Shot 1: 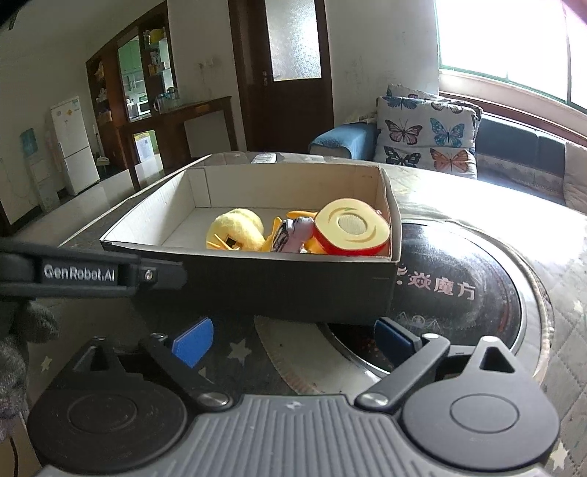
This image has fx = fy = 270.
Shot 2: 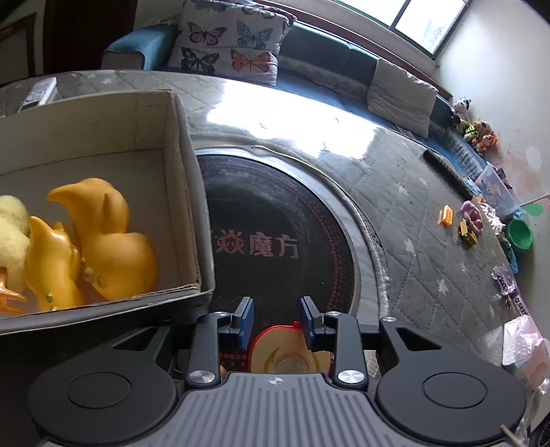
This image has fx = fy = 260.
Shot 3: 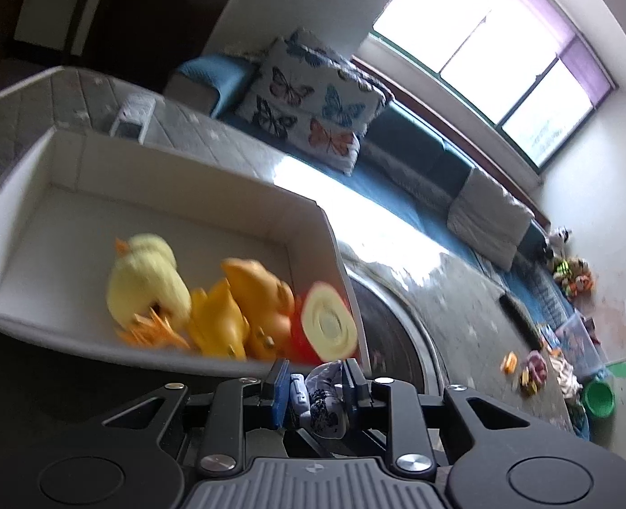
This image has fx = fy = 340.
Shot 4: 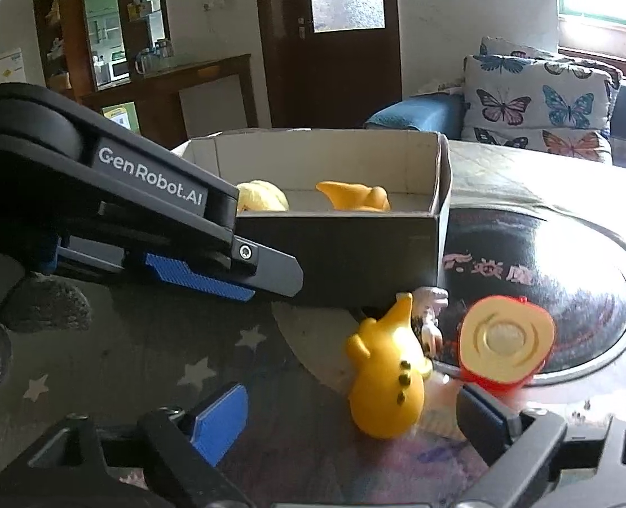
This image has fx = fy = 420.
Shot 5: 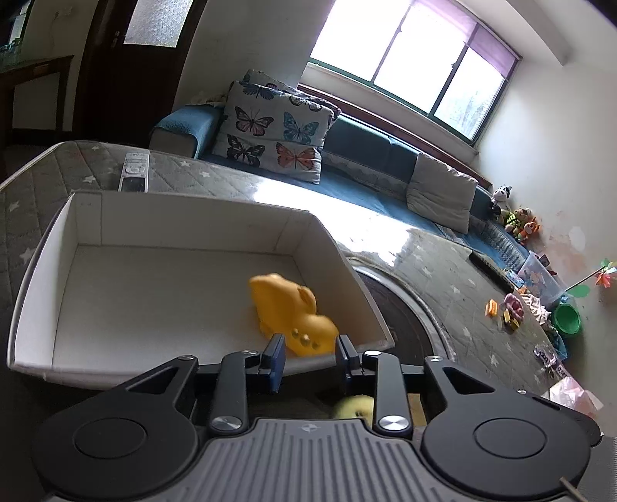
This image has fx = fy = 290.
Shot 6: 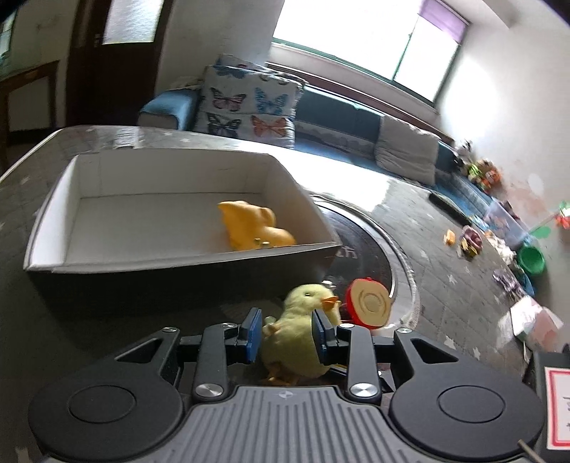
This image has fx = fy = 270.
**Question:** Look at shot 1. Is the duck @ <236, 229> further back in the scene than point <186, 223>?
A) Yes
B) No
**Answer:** B

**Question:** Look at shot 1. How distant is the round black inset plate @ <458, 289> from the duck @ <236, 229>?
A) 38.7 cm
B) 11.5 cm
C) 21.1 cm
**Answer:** C

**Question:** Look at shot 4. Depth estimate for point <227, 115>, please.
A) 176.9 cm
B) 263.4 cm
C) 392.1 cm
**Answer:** B

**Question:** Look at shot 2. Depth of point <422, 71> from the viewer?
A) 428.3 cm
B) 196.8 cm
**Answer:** B

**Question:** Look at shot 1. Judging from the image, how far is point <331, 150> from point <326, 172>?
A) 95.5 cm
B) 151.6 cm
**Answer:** A

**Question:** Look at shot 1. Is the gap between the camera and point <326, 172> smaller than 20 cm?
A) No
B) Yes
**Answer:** A

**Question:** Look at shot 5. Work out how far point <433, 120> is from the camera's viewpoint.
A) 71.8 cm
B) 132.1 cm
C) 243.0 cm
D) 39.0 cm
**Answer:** C

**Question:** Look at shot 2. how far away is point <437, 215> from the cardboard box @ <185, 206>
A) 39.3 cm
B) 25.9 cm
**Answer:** A

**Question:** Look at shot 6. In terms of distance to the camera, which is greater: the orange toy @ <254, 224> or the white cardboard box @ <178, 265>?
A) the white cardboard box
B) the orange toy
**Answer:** B

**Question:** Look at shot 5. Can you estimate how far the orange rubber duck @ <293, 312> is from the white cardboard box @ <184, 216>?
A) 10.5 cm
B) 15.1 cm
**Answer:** B

